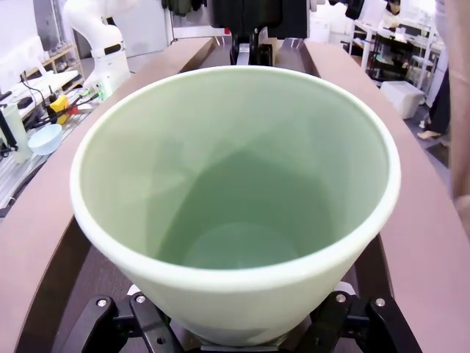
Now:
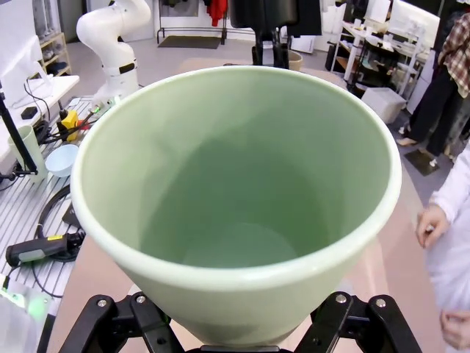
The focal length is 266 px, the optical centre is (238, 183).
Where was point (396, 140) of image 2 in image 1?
[414, 135]
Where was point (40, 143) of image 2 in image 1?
[27, 127]
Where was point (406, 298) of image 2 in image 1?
[437, 263]
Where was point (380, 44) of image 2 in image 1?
[393, 37]
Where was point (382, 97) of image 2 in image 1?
[400, 90]
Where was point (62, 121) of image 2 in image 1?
[50, 105]
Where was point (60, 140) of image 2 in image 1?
[49, 123]
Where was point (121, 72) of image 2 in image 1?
[107, 53]
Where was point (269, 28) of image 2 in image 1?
moved
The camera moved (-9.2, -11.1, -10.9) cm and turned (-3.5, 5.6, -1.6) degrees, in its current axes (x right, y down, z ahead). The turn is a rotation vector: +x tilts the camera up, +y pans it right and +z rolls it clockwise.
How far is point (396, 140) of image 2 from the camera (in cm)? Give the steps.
Match in image 1: (414, 135)
Lens distortion: too large to triangulate
Depth by eye ≈ 216.8 cm
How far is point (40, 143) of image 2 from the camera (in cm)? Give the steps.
Match in image 1: (27, 127)
Lens distortion: too large to triangulate
Depth by eye ≈ 69.9 cm
